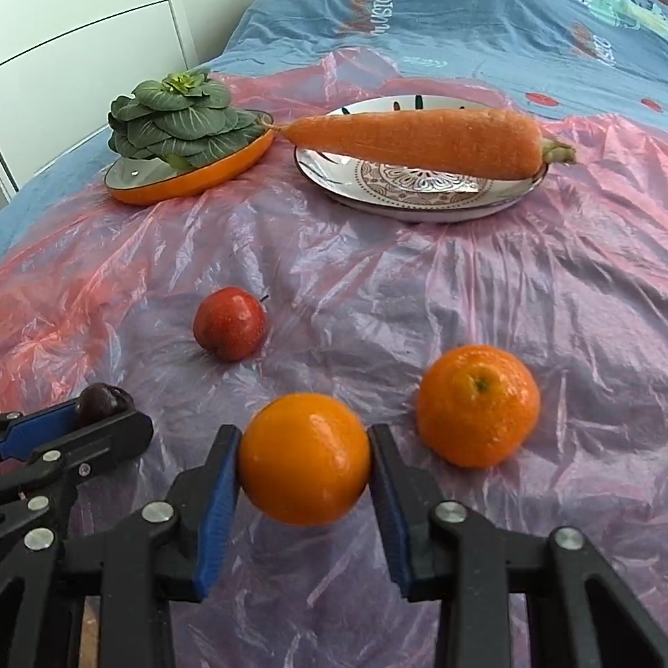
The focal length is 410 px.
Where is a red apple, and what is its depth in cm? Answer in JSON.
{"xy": [229, 323], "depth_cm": 17.8}
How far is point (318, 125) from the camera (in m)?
0.266
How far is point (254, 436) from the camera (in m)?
0.107
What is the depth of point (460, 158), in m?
0.231
